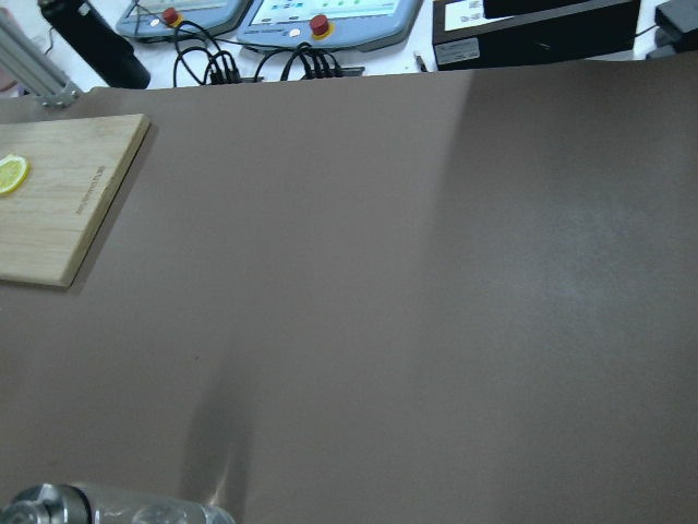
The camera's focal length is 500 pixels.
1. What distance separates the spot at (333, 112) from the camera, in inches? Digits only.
22
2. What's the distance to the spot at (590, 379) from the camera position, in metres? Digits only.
0.35
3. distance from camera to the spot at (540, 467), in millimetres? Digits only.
333
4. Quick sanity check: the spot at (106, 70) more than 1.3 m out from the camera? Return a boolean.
False
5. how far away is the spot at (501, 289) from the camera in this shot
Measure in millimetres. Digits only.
398
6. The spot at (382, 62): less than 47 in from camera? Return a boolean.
True
